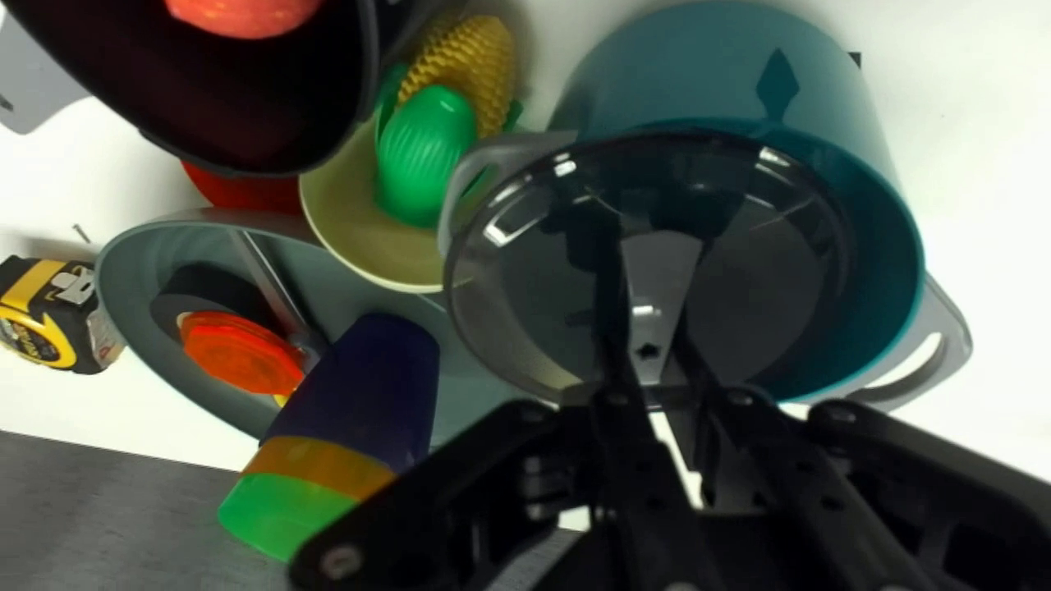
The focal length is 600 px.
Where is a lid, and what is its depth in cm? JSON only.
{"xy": [706, 185], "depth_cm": 14.3}
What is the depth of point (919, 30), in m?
0.181
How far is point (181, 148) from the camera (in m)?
0.173
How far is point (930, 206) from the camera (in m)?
0.221
